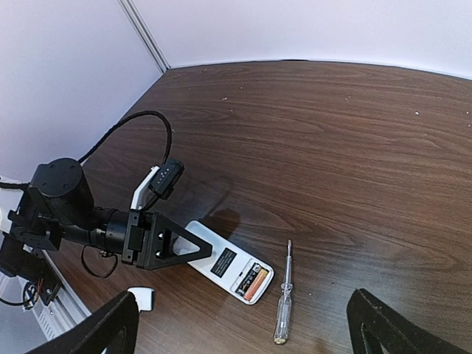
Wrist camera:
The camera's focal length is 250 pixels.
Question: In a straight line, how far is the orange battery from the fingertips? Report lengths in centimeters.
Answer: approximately 20.7 centimeters

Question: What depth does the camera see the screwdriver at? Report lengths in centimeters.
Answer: approximately 23.8 centimeters

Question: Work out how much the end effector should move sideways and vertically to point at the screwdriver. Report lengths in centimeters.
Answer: right 4.5 centimeters, down 17.1 centimeters

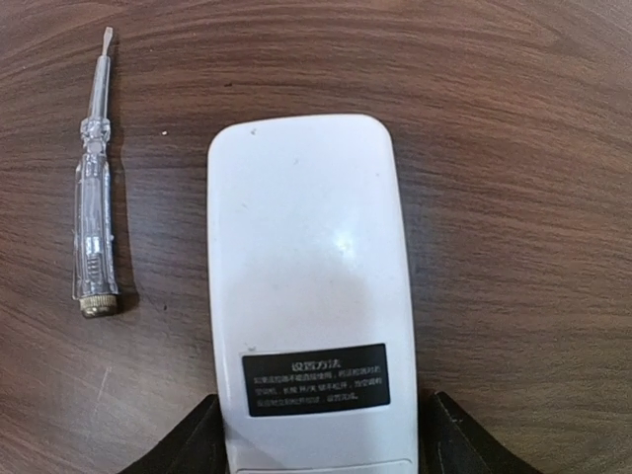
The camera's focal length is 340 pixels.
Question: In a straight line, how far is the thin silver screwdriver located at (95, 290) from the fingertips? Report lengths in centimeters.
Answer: approximately 8.2 centimeters

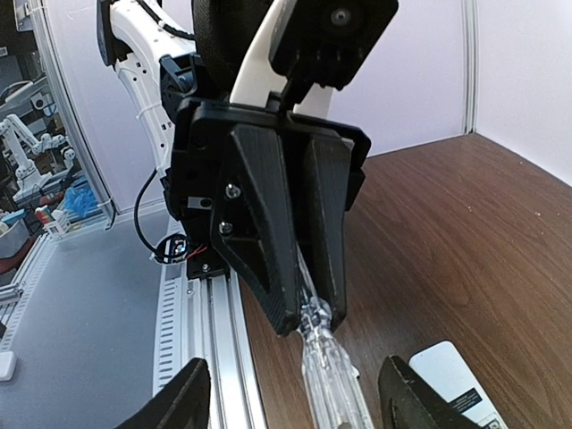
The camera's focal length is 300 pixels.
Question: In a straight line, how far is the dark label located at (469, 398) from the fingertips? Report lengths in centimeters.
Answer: approximately 24.4 centimeters

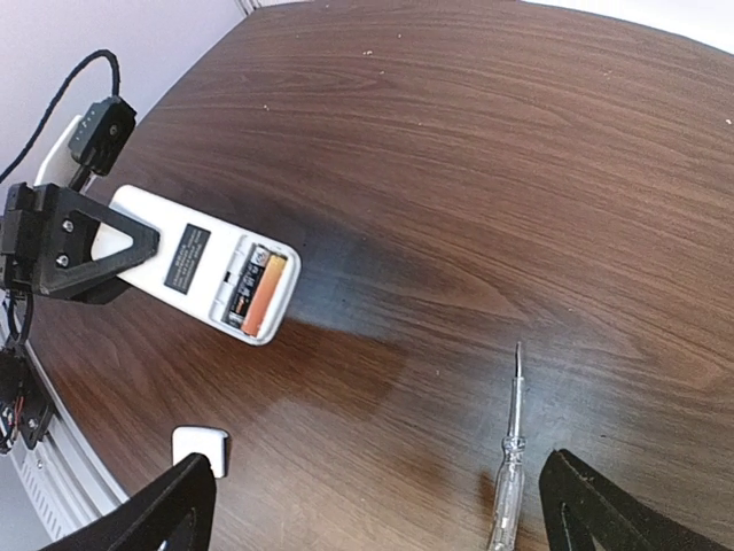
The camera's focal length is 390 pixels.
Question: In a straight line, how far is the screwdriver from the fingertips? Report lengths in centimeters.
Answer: approximately 13.6 centimeters

